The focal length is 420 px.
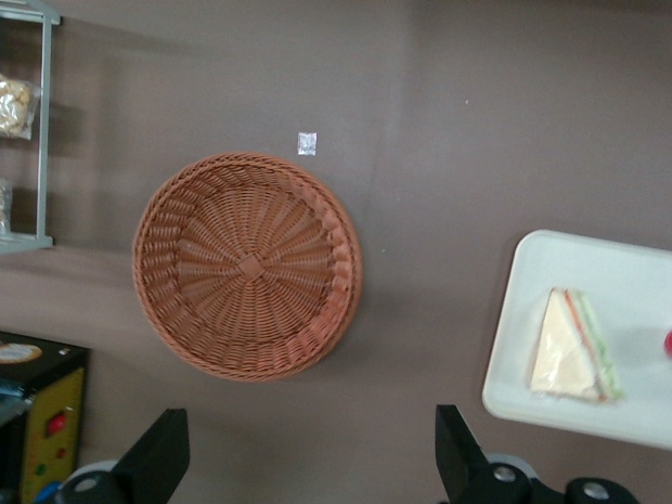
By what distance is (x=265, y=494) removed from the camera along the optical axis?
24.62 inches

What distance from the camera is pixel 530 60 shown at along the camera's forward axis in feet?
1.772

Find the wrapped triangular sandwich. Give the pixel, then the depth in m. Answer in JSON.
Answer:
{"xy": [574, 348], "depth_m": 0.570}

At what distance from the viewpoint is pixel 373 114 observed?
55.9 cm

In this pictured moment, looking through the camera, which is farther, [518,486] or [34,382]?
[34,382]

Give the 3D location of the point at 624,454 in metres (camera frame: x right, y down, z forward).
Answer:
(0.411, 0.288, 0.585)

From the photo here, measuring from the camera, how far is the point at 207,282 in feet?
1.913

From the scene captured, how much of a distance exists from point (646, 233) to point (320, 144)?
1.481 feet

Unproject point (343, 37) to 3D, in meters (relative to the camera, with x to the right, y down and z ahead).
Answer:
(0.009, -0.280, 0.551)

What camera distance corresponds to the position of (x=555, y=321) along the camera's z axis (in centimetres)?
56.7

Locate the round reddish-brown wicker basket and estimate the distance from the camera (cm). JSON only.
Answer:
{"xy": [248, 267], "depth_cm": 57.5}

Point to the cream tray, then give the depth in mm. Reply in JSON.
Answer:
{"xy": [619, 274], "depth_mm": 558}

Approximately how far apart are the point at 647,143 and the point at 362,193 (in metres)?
0.376

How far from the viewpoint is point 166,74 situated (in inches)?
22.44

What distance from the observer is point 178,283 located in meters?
0.585

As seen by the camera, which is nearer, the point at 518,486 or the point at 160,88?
the point at 518,486

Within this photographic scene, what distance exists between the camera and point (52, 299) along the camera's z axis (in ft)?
2.014

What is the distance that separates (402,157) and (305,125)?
0.138m

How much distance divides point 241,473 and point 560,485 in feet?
1.537

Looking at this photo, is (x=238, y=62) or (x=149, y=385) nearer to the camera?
(x=238, y=62)
